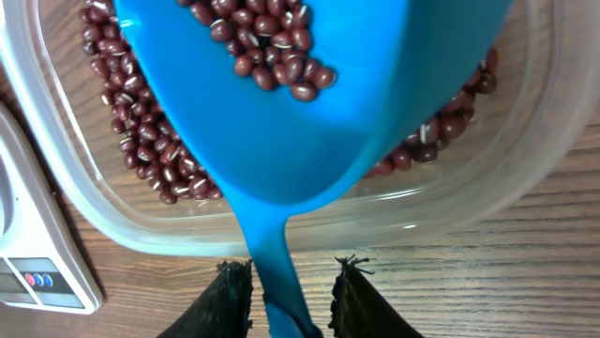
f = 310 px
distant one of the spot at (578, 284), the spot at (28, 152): the spot at (28, 152)
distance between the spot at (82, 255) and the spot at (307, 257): 21 cm
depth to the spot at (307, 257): 17 cm
